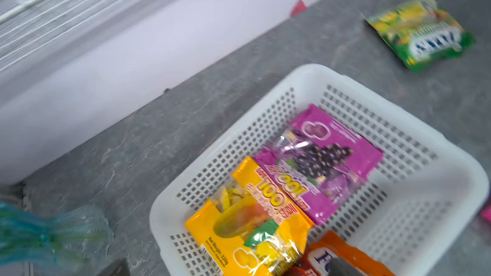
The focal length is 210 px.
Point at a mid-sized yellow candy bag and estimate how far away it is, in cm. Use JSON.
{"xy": [250, 227], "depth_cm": 29.0}
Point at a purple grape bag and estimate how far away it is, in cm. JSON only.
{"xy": [319, 161], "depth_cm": 30.8}
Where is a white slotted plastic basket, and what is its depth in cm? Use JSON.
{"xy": [406, 215], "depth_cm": 27.4}
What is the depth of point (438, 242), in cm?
20.7
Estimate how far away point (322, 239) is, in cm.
31.5
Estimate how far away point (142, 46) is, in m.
0.43
